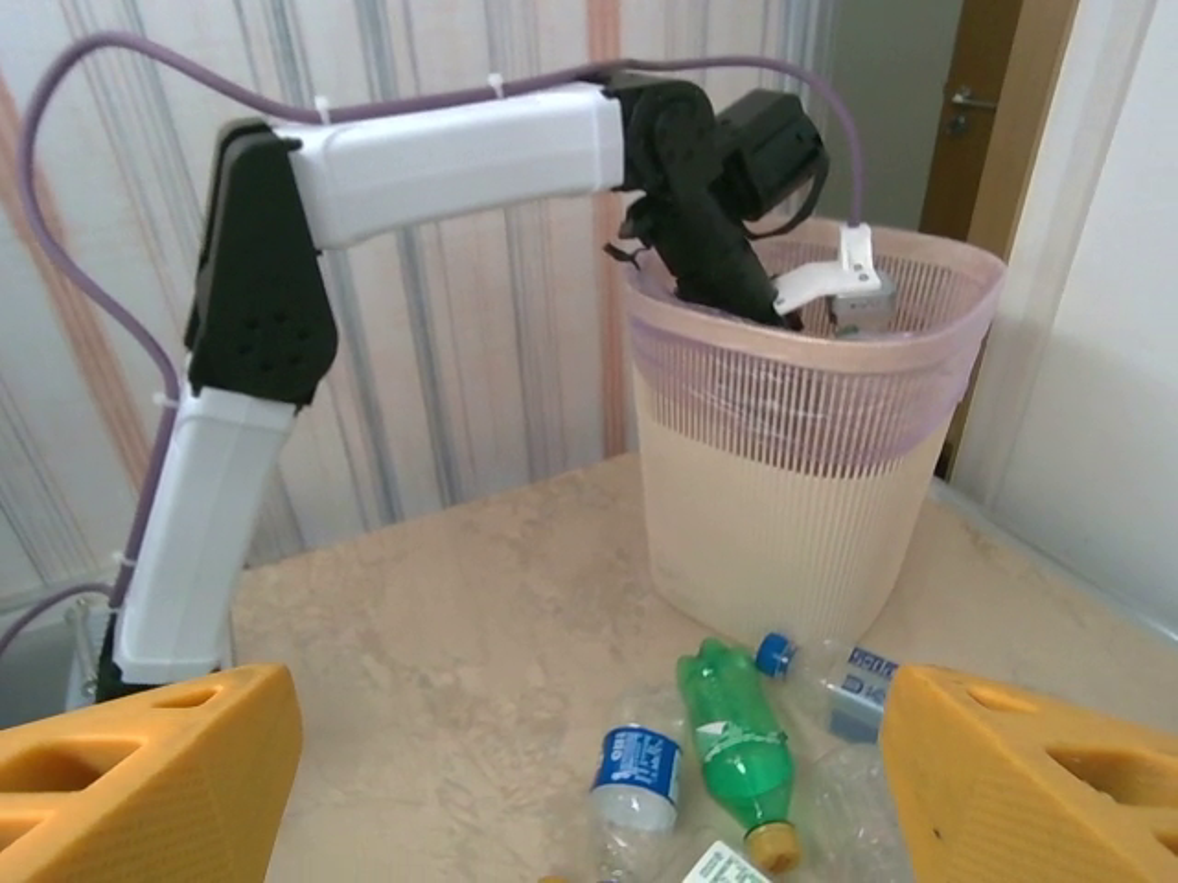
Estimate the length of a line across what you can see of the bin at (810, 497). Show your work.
True span ~ 23.0 cm
Edge pixels: (640, 455), (948, 426)
Span in pixels = sqrt((948 - 640)**2 + (455 - 426)**2) = 309 px
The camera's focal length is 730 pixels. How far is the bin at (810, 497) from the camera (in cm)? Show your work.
Distance = focal length * true span / span in pixels = 730 * 23.0 / 309 = 54.3 cm
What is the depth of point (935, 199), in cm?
208.3
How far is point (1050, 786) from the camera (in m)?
0.062
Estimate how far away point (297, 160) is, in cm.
33.6
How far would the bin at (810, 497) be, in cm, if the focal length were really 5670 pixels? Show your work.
Distance = focal length * true span / span in pixels = 5670 * 23.0 / 309 = 422.0 cm
